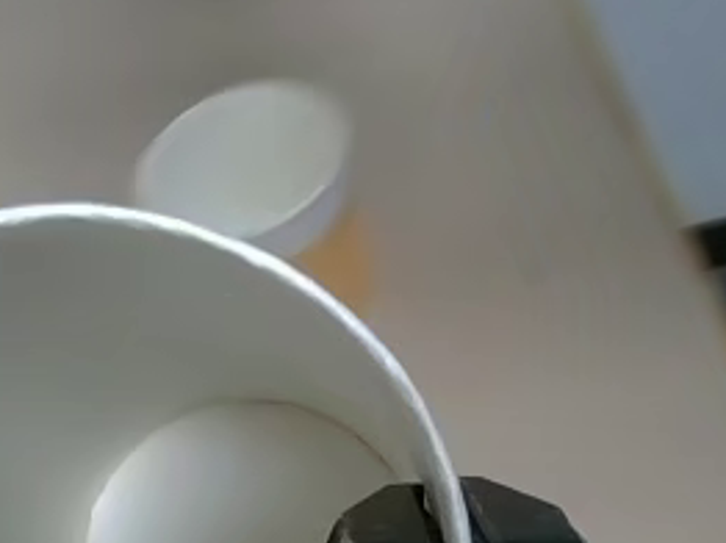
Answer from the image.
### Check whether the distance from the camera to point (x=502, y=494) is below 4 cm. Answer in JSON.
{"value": false}

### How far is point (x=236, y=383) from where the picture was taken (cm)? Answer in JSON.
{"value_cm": 13.4}

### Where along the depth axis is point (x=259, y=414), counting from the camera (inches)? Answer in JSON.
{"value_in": 5.5}

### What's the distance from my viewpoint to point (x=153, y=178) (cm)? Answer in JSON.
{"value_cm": 36.0}

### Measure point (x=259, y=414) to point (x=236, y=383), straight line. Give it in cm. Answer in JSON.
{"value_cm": 0.8}

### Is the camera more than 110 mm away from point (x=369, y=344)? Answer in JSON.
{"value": false}

